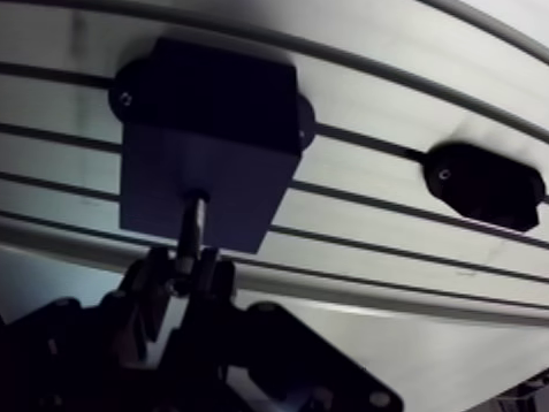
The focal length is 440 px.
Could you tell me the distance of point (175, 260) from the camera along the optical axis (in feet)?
0.556

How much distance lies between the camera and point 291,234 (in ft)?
1.109

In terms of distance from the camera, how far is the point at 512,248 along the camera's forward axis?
350 millimetres

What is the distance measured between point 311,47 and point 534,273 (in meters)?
0.324

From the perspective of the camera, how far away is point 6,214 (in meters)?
0.323

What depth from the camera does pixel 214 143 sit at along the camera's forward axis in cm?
17.6

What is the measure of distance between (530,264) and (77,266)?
0.414 meters

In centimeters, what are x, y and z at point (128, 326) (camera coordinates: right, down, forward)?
(-4.2, 3.5, 12.0)

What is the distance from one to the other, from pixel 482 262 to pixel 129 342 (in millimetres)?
338

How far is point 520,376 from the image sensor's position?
0.593 m

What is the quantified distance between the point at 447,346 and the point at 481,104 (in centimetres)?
34.2

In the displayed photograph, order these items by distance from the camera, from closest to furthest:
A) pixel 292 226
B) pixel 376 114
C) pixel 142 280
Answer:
pixel 142 280
pixel 376 114
pixel 292 226

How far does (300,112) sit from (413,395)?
1.851ft

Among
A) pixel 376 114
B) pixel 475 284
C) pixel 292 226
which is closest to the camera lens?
pixel 376 114

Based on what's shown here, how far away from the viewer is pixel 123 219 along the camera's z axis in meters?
0.213

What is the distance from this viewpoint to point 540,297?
42.0 centimetres

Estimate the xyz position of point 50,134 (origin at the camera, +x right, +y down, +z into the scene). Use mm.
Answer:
(-148, -49, 262)

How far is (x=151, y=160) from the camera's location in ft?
0.598

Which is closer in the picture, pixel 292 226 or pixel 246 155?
pixel 246 155

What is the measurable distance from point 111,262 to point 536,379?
67.9cm

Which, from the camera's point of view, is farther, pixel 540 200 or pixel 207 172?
pixel 540 200

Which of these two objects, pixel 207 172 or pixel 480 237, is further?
pixel 480 237

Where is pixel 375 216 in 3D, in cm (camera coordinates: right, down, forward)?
(7.4, 0.8, 31.9)
